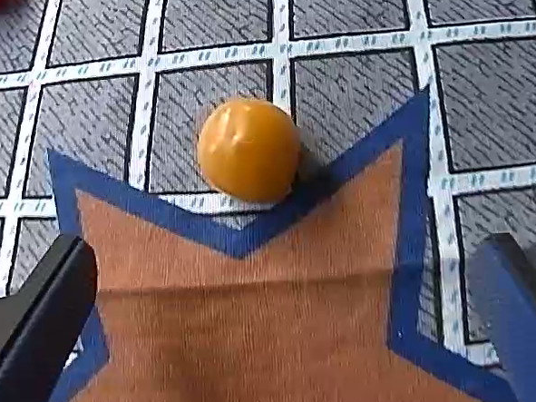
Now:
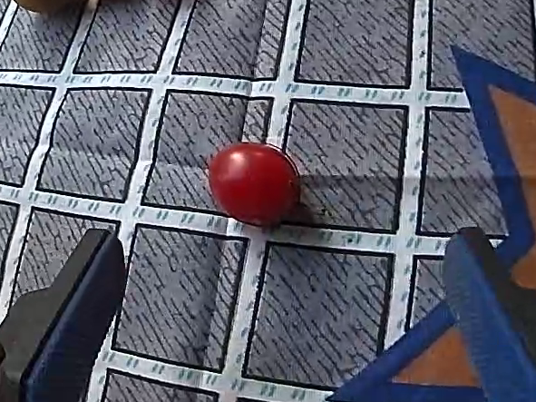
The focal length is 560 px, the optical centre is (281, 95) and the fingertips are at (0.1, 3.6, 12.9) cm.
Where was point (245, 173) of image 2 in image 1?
out of view
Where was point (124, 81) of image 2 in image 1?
out of view
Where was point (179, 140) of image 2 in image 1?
out of view
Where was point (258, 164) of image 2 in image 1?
out of view
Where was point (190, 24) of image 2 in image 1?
out of view
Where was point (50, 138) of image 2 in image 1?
out of view
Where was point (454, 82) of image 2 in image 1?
[45, 188]
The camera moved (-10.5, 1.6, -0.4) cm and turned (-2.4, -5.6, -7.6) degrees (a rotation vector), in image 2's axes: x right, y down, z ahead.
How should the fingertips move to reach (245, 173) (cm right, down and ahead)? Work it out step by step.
In image 1: out of view, so can't triangulate
Estimated depth: about 13.6 cm
Right of the camera = (x - centre x) * depth / focal length = (245 - 281) * 13.6 / 560 = -0.9 cm
Down from the camera = (y - centre y) * depth / focal length = (173 - 95) * 13.6 / 560 = 1.9 cm
Offset = (right, down, depth) - fingertips = (-0.9, 1.9, 13.6) - (0.1, 3.6, 12.9) = (-1.0, -1.7, 0.7) cm
Between the fingers? maybe
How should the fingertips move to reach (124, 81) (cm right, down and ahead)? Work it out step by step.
In image 1: out of view, so can't triangulate
Estimated depth: about 17.6 cm
Right of the camera: about -5.1 cm
Down from the camera: about -0.5 cm
Offset = (right, down, depth) - fingertips = (-5.1, -0.5, 17.6) - (0.1, 3.6, 12.9) = (-5.2, -4.1, 4.7) cm
Between the fingers? no
